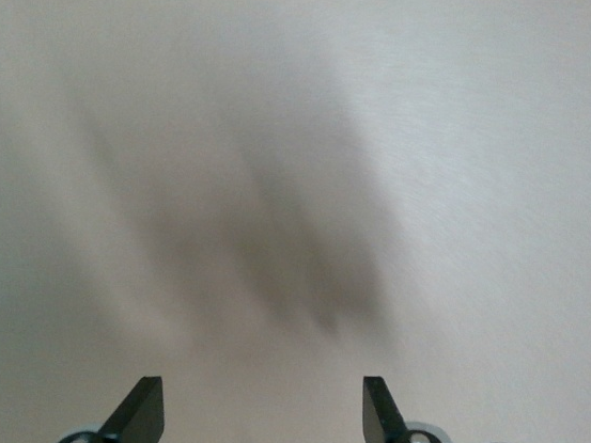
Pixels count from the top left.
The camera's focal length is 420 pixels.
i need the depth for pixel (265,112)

The camera is 0.194 metres from pixel (265,112).

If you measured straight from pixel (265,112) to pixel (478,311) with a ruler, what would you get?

Looks like 0.139 metres.

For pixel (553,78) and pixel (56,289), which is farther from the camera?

I'd go with pixel (56,289).

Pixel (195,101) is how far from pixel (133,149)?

It's about 0.039 metres.

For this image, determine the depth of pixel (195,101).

I'd say 0.196 metres.

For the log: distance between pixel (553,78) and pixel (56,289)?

The distance is about 0.263 metres.

